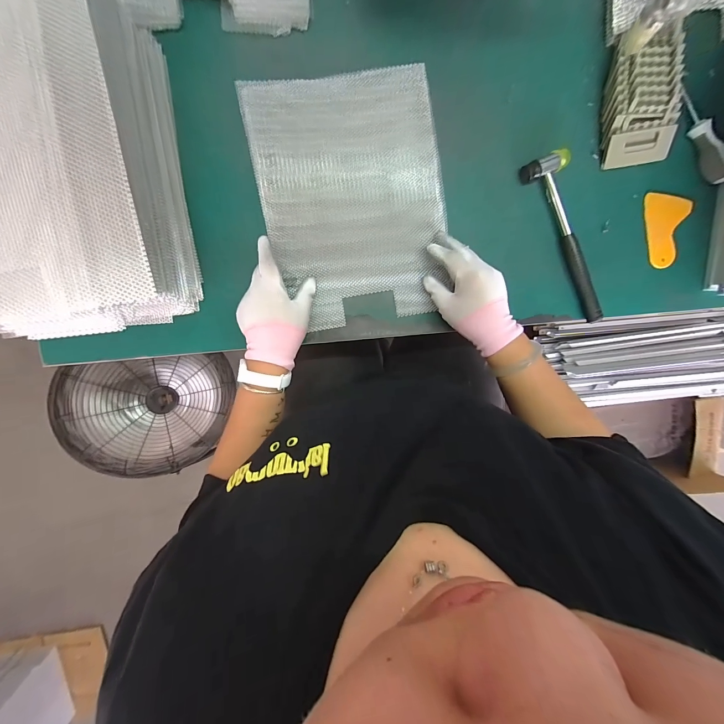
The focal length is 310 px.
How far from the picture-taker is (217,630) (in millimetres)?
181

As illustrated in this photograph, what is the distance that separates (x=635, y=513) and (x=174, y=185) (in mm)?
587

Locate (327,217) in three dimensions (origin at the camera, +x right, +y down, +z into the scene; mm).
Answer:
(-48, -204, 435)

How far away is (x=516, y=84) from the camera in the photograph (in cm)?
43.2

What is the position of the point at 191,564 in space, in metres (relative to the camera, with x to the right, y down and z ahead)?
(-0.116, 0.138, 0.209)

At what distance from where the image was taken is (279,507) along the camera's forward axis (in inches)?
9.45

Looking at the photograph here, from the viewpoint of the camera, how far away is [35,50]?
24.4 cm

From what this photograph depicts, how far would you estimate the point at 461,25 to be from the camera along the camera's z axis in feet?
1.35

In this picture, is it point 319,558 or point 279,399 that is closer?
point 319,558

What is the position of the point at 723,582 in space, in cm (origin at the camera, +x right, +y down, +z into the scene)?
(20.2, 12.3, 17.2)

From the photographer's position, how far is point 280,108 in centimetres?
39.2

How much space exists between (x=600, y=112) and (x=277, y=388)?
582 mm

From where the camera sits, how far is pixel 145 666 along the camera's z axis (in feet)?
0.57

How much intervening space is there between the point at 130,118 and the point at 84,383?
0.72m

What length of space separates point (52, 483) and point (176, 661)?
199.7 cm

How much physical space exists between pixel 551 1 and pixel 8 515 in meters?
2.51

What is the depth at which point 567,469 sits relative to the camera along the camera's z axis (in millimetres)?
255

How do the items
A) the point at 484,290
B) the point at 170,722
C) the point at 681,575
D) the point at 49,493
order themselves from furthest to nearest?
the point at 49,493, the point at 484,290, the point at 681,575, the point at 170,722

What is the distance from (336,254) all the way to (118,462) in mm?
880

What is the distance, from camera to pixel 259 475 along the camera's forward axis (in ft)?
0.90

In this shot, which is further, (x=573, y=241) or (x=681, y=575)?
(x=573, y=241)

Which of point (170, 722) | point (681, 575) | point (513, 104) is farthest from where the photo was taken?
point (513, 104)

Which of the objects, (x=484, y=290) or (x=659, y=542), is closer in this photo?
(x=659, y=542)
